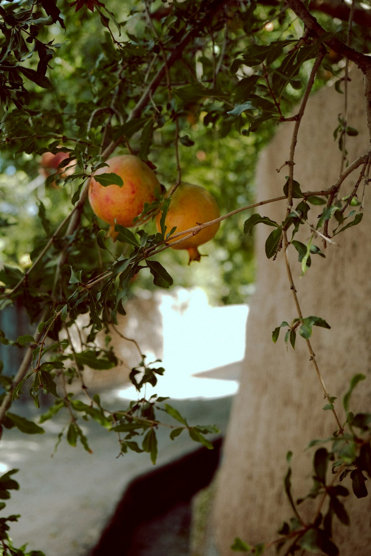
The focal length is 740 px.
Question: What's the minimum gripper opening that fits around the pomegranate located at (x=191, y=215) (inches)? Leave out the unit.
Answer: 3.0

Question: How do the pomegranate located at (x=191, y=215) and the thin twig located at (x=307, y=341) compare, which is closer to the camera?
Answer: thin twig

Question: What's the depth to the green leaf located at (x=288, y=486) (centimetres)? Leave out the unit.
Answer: 74.7

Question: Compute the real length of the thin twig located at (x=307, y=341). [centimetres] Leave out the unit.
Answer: 21.4

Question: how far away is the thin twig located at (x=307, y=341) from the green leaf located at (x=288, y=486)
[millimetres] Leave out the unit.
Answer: 147

